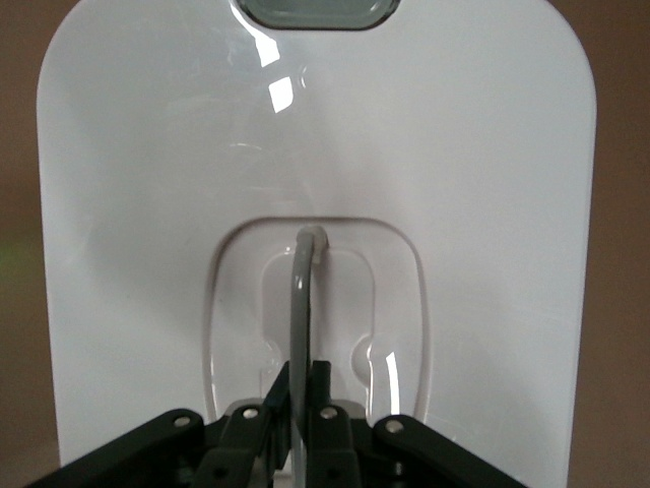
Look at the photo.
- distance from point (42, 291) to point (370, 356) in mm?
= 523
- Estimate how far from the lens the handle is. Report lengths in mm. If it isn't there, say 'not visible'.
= 148
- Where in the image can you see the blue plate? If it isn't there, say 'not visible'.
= not visible
